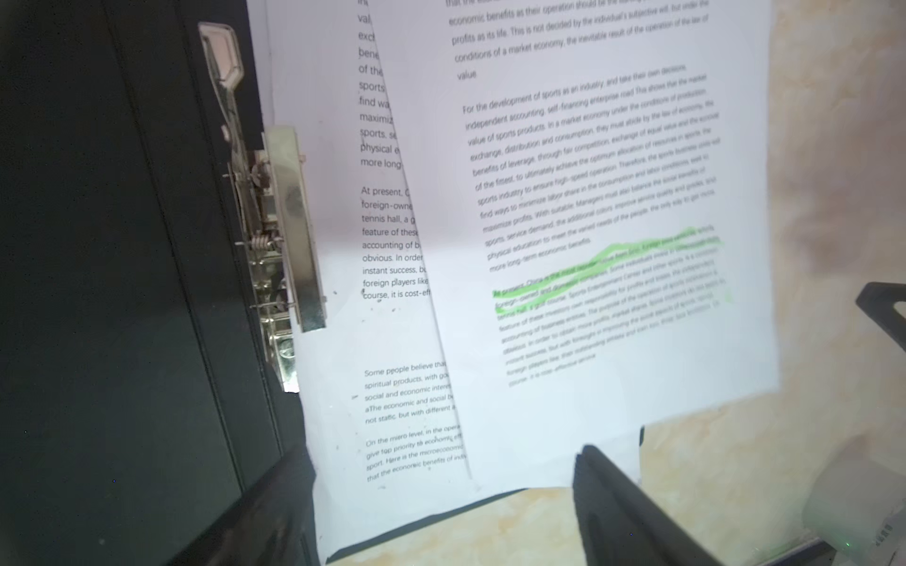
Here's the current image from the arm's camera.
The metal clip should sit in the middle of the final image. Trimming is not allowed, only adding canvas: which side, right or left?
left
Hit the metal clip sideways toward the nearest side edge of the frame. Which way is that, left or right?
left
